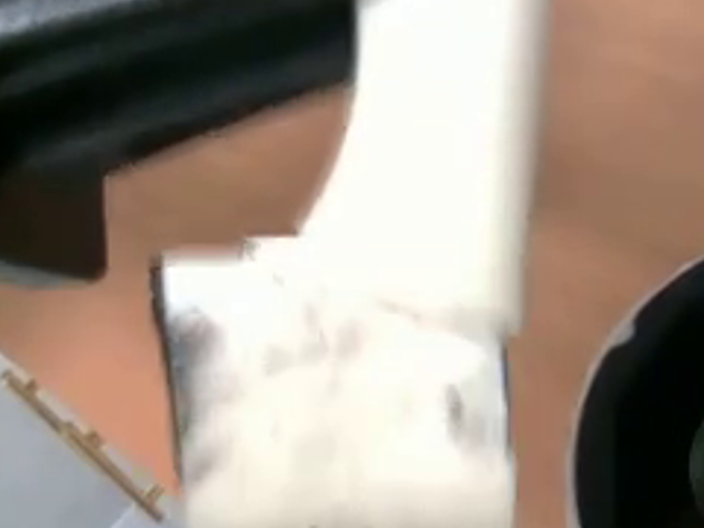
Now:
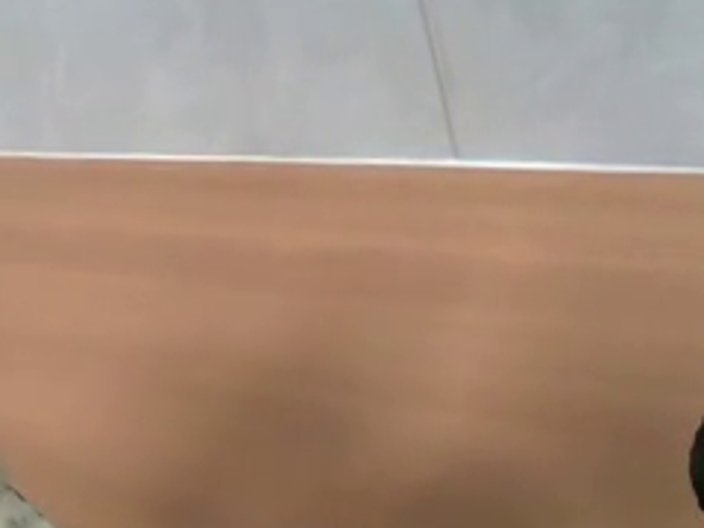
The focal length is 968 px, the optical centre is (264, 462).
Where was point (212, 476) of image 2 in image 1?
[621, 178]
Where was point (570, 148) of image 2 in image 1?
out of view
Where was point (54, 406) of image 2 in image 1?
hidden
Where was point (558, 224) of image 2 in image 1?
out of view
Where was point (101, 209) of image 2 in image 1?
out of view
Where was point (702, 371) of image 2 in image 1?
out of view
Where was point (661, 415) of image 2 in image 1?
out of view
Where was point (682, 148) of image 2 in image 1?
out of view
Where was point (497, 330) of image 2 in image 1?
out of view
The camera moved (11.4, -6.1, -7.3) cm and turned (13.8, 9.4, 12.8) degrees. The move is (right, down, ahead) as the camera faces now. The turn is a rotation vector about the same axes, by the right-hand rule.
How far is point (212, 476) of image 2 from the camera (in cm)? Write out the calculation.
Same point in image 1: (621, 178)
Lens distortion: small
Corrected for the turn = (621, 178) rotated by (-13.8, -9.4, -12.8) degrees = (398, 375)
Shift in x = 398 − 212 = 186 px
Pixels from centre = 398 − 264 = 134 px
Depth = (focal length × move right − pixels from centre × move ahead) / shift = (968 × 11.4 − 134 × (-7.3)) / 186 = (11035.2 − (-978.2)) / 186 = 12013.4 / 186 = 64.6 cm
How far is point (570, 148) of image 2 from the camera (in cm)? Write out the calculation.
Same point in image 1: out of view, so can't triangulate
Estimated depth ≈ 68.9 cm
